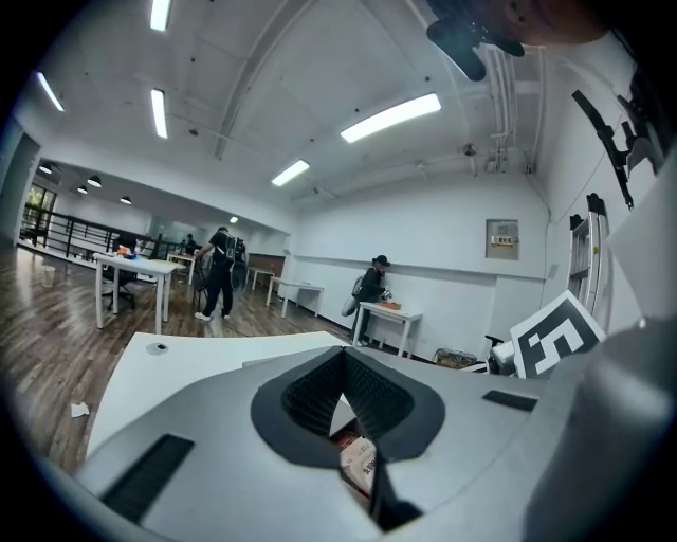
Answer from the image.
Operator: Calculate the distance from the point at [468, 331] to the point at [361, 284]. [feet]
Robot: 5.7 ft
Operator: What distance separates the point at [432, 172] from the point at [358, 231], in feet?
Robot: 5.8 ft
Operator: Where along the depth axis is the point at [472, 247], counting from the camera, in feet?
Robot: 6.0 ft
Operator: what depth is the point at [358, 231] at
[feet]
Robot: 10.5 ft
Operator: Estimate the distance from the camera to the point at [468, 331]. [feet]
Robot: 5.8 ft
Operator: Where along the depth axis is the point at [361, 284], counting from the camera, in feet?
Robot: 8.5 ft
